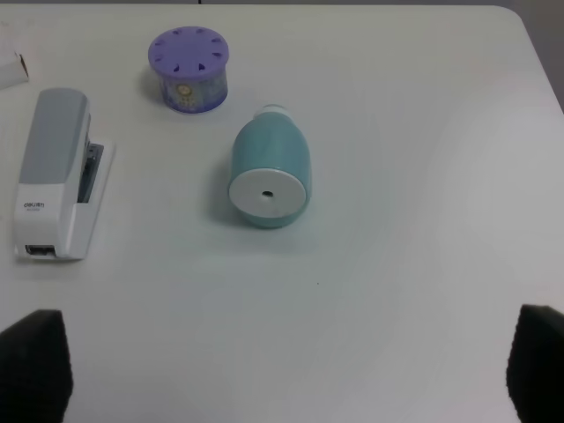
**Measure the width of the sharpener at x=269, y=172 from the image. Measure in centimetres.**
6.3 centimetres

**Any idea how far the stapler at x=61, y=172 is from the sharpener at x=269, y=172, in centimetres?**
15.0 centimetres

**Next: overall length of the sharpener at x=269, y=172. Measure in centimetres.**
10.1 centimetres

